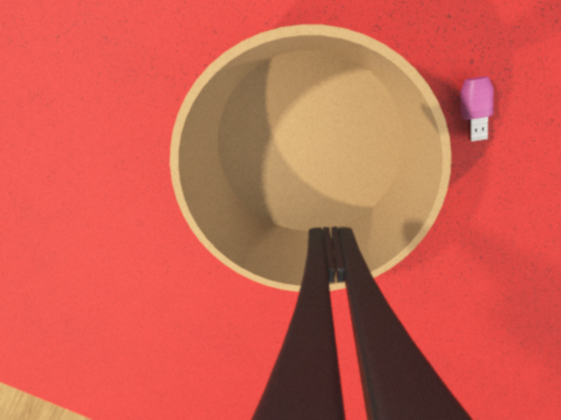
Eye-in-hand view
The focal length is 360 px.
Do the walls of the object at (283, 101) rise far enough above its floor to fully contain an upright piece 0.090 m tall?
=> No.
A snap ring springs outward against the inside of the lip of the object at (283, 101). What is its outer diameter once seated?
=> ~0.112 m.
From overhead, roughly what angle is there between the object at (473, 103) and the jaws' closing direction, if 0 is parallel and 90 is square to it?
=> ~81 degrees.
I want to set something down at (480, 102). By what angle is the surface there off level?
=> ~1 degree.
